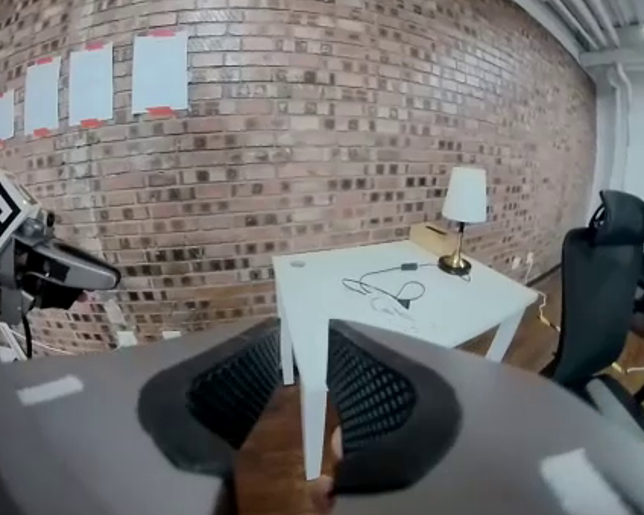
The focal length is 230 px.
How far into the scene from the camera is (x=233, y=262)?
2.960 ft

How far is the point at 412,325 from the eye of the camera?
1.836 ft

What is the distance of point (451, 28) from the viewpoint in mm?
720

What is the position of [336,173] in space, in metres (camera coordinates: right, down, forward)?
(0.061, -0.332, 0.875)

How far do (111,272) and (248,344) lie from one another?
26.0 cm

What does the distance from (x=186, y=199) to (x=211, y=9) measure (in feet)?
2.381

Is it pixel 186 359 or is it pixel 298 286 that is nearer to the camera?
pixel 186 359

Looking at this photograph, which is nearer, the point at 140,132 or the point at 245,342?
the point at 245,342

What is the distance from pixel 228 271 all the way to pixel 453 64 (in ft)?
4.784

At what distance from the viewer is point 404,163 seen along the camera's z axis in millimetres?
949

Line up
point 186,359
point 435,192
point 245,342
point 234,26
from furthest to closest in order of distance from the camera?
point 435,192
point 234,26
point 245,342
point 186,359

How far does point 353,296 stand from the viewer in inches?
27.73

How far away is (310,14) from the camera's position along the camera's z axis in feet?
1.851

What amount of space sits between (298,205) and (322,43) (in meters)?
0.656

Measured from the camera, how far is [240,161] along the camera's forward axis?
74.6 cm

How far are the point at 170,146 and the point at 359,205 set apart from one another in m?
0.784

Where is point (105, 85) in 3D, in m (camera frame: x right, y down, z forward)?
(-0.777, -0.567, 0.461)

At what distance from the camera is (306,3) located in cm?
53.8

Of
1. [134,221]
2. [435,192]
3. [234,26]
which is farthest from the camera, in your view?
[435,192]

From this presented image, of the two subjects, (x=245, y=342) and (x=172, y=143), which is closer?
(x=245, y=342)

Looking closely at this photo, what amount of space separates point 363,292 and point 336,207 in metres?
0.387

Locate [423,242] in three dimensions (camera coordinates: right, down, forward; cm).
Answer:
(46.7, -5.9, 102.8)

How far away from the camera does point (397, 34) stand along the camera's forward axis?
0.680m
